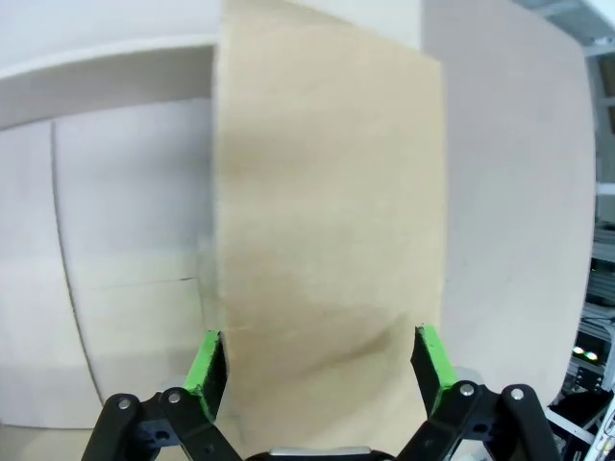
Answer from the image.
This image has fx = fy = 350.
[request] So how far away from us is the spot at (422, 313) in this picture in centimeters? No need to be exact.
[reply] 16
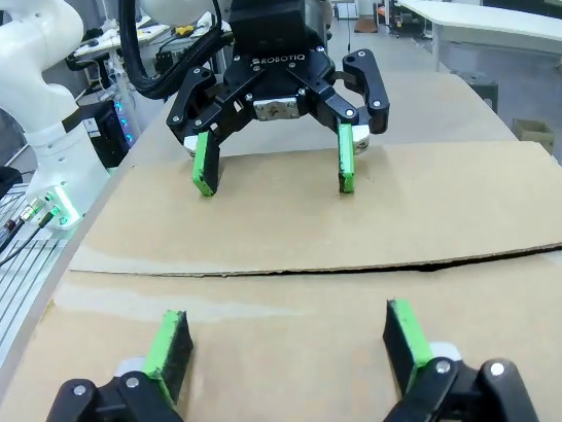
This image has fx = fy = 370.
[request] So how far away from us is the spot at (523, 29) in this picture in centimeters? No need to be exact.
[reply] 113
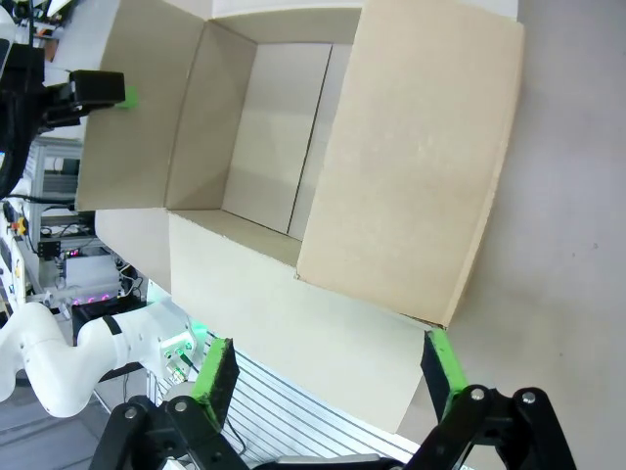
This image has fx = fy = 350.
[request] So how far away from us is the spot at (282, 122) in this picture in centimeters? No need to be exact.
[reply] 43
